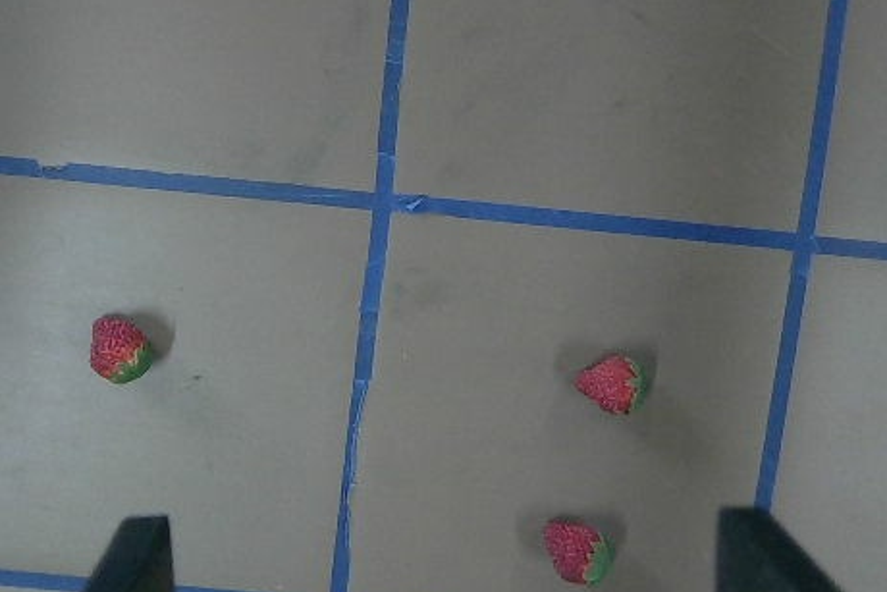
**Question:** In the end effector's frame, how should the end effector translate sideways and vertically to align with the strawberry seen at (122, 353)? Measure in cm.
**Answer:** 14.7 cm left, 5.0 cm down

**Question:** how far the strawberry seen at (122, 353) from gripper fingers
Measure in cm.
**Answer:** approx. 34.4 cm

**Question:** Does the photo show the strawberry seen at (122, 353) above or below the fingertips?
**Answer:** above

